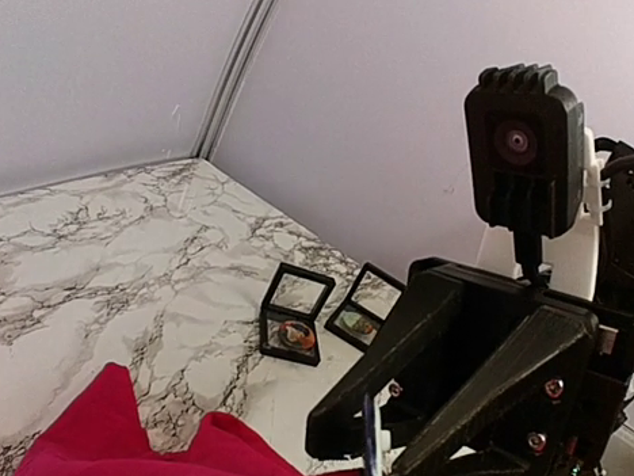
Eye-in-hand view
Camera-to-pixel (289, 323) range (cm)? Round it. 53 cm
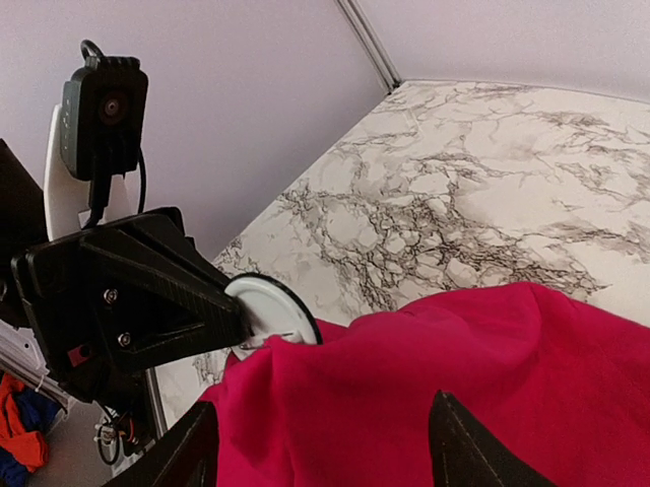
Camera-to-pixel (352, 68) range (cm)? Round it. 69 cm
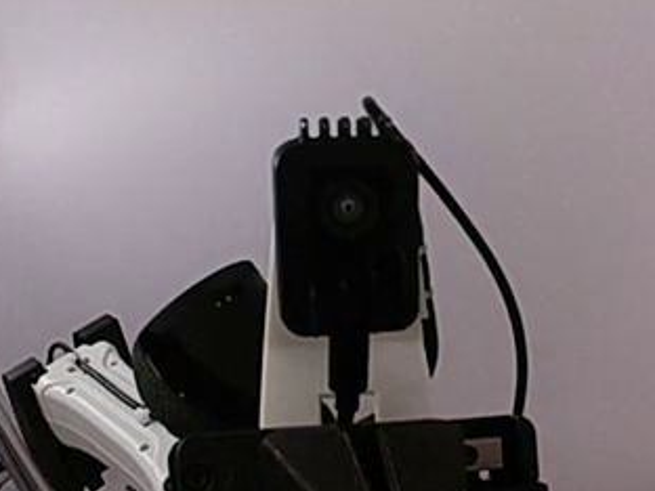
Camera-to-pixel (450, 229) range (cm)? Round it. 64 cm
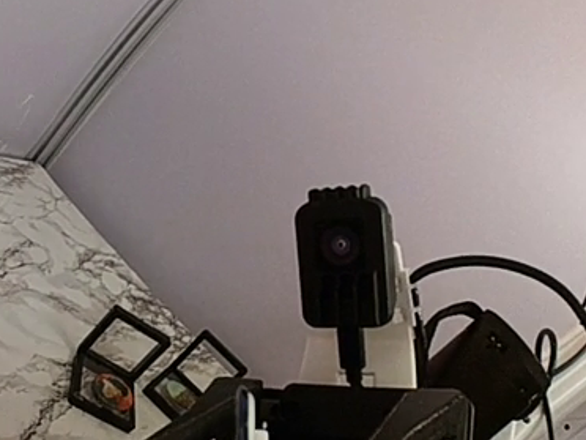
Camera-to-pixel (197, 26) range (cm)? Round it. 79 cm
